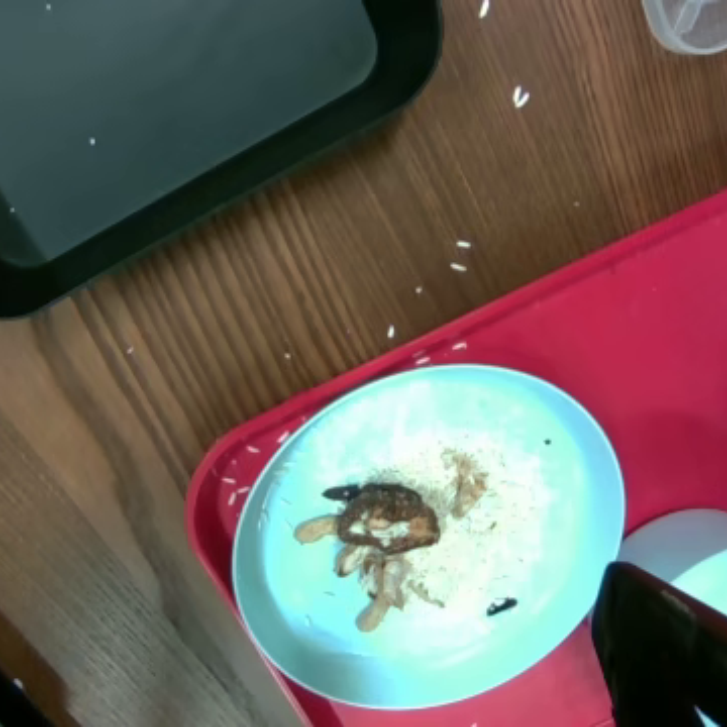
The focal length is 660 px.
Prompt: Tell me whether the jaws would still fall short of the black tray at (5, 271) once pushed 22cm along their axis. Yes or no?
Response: no

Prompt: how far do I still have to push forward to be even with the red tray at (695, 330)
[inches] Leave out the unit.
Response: 8.2

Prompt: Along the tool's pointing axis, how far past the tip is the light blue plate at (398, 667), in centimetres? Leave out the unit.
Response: 16.1

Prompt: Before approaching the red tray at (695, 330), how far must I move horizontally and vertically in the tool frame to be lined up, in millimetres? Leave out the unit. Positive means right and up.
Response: (192, -46)

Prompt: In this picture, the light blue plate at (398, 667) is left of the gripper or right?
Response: right

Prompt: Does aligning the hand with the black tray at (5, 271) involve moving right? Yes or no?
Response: no

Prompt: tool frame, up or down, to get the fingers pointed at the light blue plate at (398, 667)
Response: down

